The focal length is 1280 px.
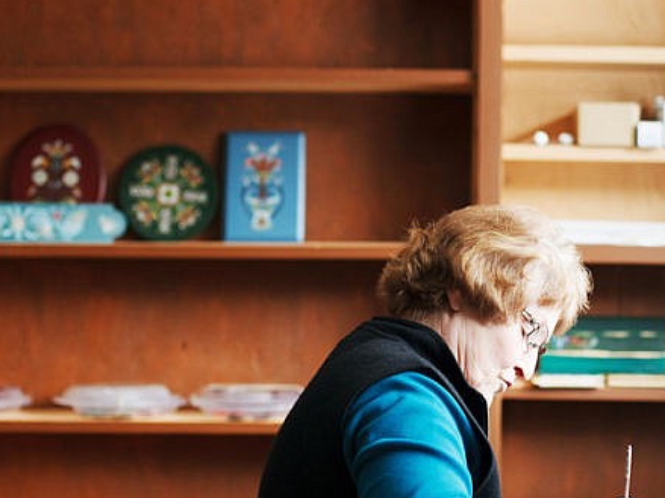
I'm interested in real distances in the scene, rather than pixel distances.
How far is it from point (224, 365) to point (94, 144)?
2.31 feet

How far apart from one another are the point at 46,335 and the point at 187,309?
1.31ft

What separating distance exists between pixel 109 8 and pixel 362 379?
2252 millimetres

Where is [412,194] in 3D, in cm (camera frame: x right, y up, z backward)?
(22, 15, -355)

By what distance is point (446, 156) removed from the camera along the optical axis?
3545 millimetres

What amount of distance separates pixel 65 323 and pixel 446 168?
114 centimetres

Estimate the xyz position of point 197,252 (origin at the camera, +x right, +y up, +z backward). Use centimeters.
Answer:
(-34, -1, -329)

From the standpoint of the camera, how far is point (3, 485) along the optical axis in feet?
11.9

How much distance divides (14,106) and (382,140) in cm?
103

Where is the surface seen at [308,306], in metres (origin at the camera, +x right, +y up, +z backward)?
(-0.07, -0.16, -3.56)

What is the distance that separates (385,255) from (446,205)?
36cm

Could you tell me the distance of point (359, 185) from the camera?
11.7 feet

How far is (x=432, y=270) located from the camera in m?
1.85

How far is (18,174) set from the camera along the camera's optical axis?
11.8 ft

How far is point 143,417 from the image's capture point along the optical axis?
3.36 m

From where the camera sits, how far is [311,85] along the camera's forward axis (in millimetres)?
3324

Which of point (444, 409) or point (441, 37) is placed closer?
point (444, 409)

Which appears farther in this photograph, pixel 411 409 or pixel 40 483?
pixel 40 483

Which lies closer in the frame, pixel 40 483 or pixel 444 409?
pixel 444 409

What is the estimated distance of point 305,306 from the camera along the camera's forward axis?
3566 millimetres

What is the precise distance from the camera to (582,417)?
3.52 metres
